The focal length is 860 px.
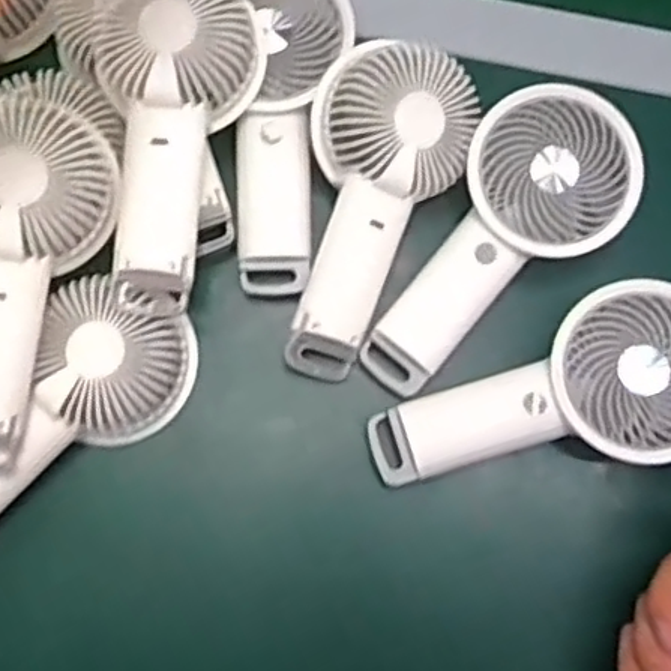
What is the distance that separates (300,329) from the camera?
44.7cm

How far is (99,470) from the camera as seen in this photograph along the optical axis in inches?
18.14

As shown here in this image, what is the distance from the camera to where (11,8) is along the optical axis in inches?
18.77

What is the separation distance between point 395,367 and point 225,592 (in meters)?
0.150

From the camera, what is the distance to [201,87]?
0.425 meters

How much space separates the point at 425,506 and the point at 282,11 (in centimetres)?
28.1

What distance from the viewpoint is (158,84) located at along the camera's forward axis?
1.373ft

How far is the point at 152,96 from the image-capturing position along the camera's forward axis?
1.375 ft

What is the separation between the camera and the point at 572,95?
0.451m

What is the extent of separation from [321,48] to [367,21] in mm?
84

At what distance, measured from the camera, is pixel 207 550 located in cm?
46.1

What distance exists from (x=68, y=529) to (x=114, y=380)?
9.1 cm

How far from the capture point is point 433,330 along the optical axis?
459mm

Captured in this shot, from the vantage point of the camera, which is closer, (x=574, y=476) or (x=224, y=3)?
(x=224, y=3)

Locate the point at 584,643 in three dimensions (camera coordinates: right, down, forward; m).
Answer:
(0.130, 0.160, 0.453)

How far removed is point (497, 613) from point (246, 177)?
26.8cm

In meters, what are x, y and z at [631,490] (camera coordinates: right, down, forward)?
(0.161, 0.084, 0.471)

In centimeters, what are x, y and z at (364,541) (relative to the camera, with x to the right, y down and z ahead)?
(1.5, 11.0, 46.2)

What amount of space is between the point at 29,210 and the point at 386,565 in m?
0.257
